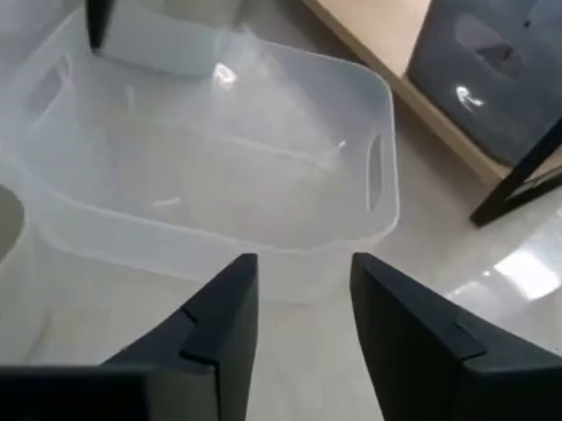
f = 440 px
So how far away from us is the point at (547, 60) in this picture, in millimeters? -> 245
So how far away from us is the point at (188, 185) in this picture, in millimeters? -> 291
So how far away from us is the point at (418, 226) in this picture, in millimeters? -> 311
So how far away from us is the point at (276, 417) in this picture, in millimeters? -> 214
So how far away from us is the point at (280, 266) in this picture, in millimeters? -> 256
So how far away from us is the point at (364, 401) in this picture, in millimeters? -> 228
